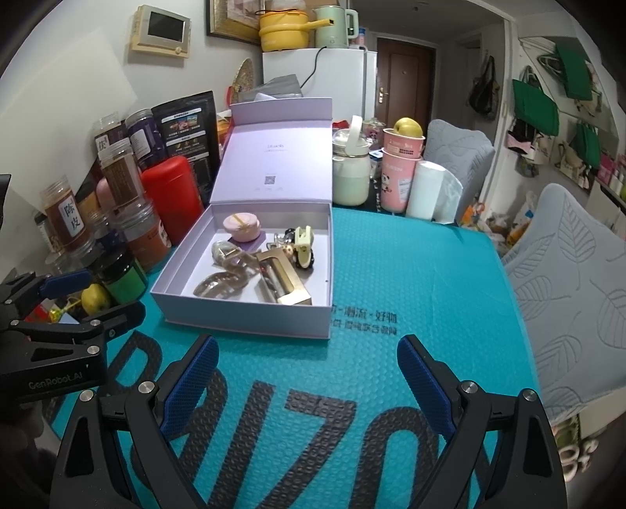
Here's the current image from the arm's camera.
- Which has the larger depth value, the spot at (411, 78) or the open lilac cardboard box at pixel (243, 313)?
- The spot at (411, 78)
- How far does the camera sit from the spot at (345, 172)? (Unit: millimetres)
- 445 millimetres
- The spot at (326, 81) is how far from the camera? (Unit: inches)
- 31.9 inches
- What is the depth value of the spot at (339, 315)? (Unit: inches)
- 11.7 inches
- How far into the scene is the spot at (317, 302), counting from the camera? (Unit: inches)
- 12.1 inches
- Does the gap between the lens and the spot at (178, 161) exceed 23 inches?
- Nope
